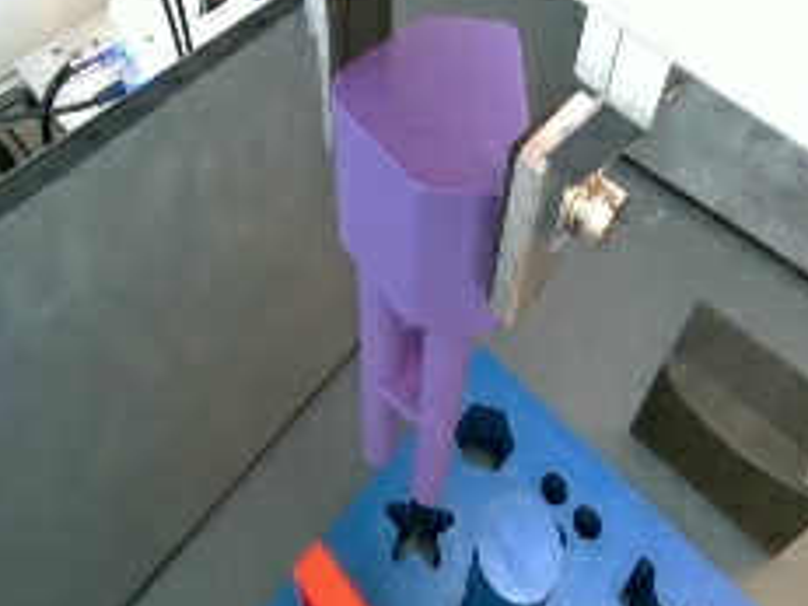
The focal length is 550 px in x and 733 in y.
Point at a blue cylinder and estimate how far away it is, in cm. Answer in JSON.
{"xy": [519, 548], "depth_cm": 25.6}
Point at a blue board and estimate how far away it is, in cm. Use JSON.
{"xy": [417, 604], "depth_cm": 34.1}
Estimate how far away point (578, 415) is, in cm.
45.9
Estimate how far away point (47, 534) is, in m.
0.36
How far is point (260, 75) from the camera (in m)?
0.43
